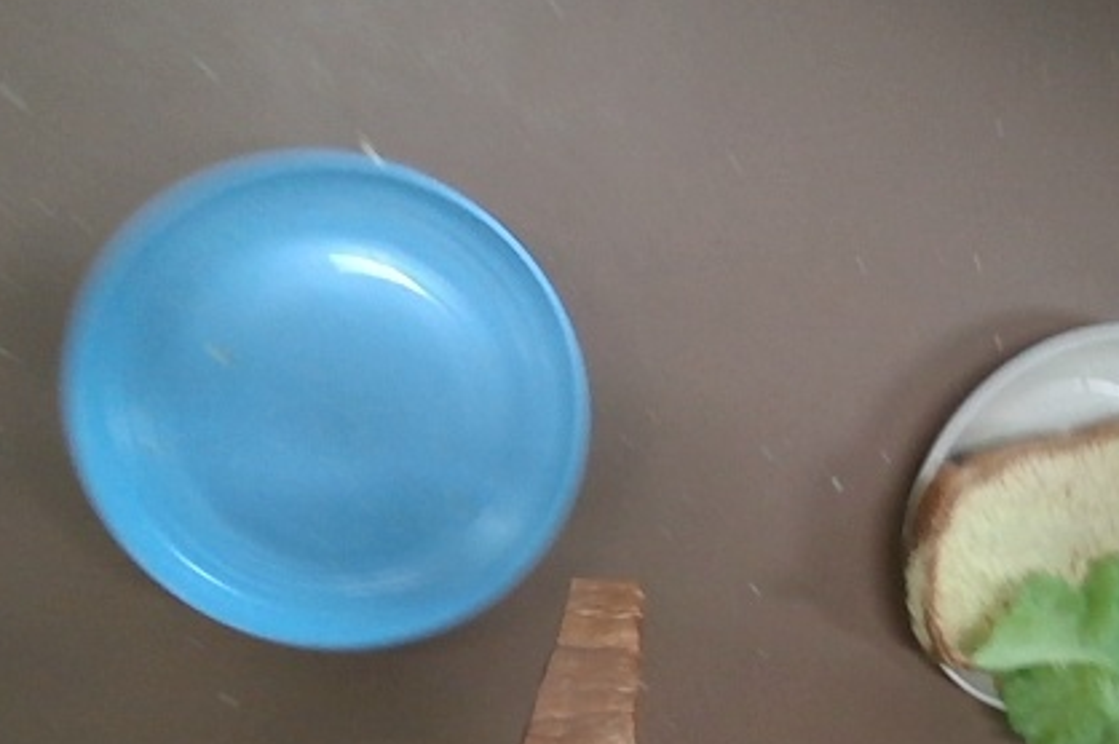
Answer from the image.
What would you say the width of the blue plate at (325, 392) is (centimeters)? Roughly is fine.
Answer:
20 centimeters
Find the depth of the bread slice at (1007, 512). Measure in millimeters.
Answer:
479 millimeters
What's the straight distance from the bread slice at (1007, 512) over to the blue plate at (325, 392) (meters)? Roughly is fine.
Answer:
0.31 meters
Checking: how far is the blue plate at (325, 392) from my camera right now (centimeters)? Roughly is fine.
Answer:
43 centimeters
